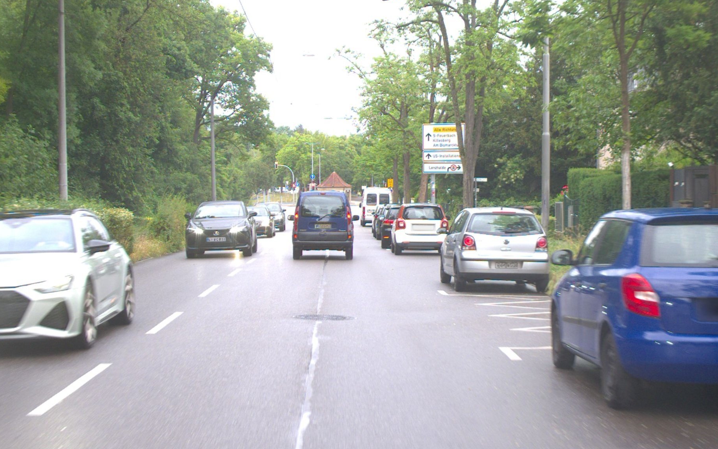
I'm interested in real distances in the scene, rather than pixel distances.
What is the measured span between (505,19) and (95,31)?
20.6 metres

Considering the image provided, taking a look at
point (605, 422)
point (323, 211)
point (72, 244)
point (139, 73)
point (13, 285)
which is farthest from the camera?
point (139, 73)

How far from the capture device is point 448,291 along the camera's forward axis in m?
23.0

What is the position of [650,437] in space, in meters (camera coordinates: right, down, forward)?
(2.01, 1.46, 9.30)

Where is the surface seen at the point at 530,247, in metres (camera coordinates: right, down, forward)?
(2.90, 0.40, 22.77)

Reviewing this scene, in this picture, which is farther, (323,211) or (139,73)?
(139,73)

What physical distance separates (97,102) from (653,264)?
53915 mm

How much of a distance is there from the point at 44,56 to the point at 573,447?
51110 millimetres

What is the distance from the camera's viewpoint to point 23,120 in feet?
170

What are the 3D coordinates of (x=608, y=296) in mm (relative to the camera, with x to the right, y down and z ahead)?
(1923, 551, 10369)

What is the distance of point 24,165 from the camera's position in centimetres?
4788

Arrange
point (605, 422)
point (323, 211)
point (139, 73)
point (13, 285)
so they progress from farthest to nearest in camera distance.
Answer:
point (139, 73)
point (323, 211)
point (13, 285)
point (605, 422)

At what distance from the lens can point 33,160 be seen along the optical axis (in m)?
46.3

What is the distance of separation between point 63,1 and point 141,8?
168 inches

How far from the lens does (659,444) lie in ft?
28.8

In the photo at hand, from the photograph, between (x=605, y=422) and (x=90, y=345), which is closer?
(x=605, y=422)

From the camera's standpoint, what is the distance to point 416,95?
77.2 meters

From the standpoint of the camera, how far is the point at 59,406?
9.99m

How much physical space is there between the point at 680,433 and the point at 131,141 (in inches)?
2256

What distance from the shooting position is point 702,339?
371 inches

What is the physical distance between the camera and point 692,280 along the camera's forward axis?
9500 millimetres

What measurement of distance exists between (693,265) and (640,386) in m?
0.96

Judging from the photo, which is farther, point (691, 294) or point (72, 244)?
point (72, 244)
